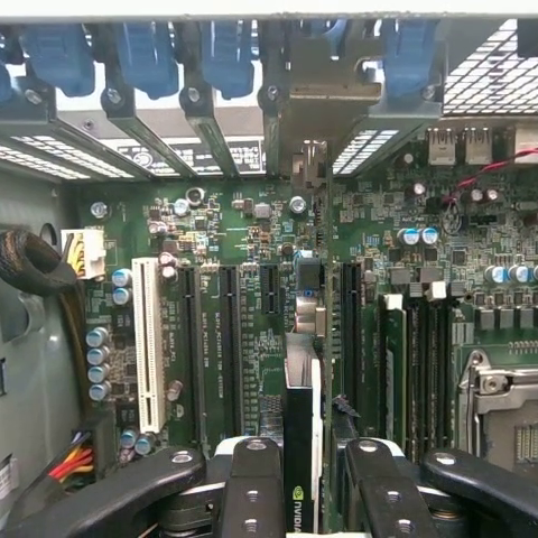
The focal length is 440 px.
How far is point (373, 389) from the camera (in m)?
0.230
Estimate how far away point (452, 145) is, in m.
0.209
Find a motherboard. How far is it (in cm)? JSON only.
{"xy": [262, 224], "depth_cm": 22.5}
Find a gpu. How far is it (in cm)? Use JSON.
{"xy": [300, 419], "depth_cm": 12.0}
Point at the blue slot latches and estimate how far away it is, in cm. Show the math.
Location: (144, 55)
Edges: (120, 63), (172, 56)
Size in the image = √((172 - 120)² + (63 - 56)²) = 52 px
Actual size ≈ 1.2 cm
Depth = focal length × actual size / size in the image = 440 × 1.2 / 52 = 10.2 cm
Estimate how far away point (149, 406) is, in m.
0.218
